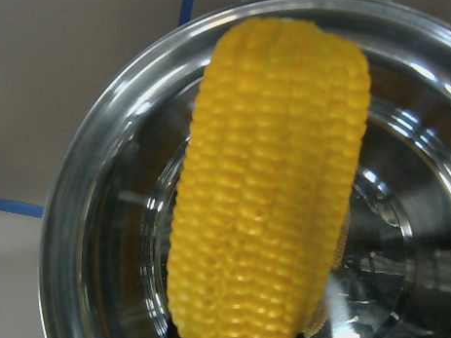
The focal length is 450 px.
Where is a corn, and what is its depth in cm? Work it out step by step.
Location: (278, 127)
Edges: (176, 201), (338, 237)
Size in pixels = sqrt((338 - 176)**2 + (237 - 201)**2) = 166 px
Physical size ~ 4.9 cm
Distance = focal length * physical size / size in pixels = 450 * 4.9 / 166 = 13.3 cm
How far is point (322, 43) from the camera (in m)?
0.128
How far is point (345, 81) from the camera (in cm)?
12.6
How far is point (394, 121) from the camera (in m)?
0.233
